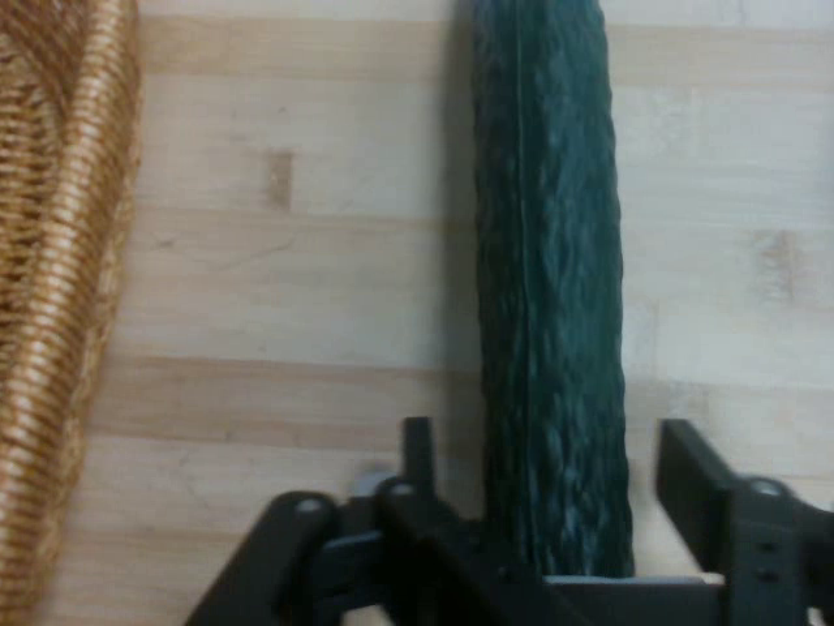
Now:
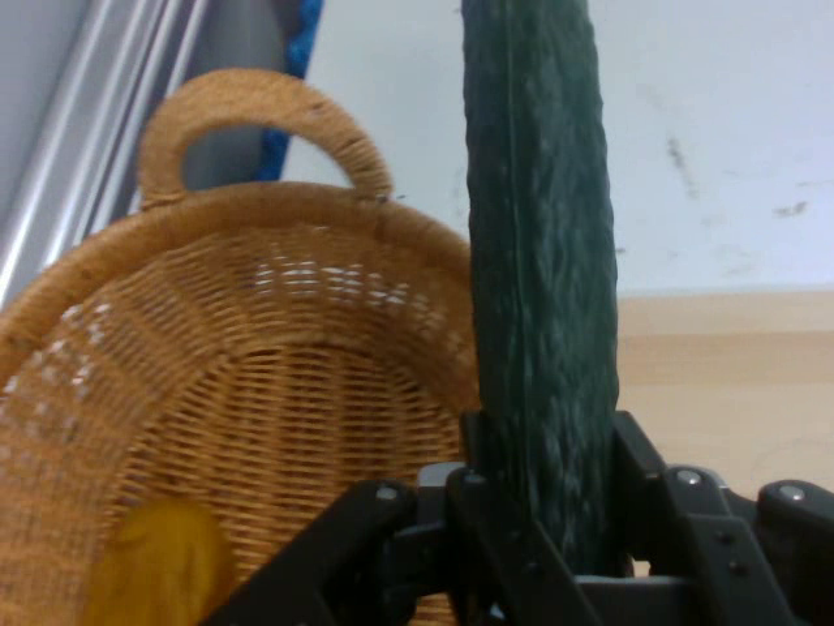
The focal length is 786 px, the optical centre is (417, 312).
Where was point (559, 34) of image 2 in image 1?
moved
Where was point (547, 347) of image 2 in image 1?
moved
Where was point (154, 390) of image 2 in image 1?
out of view
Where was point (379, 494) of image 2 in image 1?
on the gripper
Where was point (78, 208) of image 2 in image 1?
out of view
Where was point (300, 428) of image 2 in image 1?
out of view
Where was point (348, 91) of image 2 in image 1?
out of view
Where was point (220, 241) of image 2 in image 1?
out of view
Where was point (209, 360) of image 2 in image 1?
out of view
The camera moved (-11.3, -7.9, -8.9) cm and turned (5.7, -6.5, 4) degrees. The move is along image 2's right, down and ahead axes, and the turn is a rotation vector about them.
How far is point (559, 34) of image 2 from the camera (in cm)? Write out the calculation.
In image 1: it moved, so can't triangulate
Estimated depth: about 14.9 cm
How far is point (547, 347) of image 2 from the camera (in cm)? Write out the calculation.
In image 1: it moved, so can't triangulate
Estimated depth: about 14.6 cm
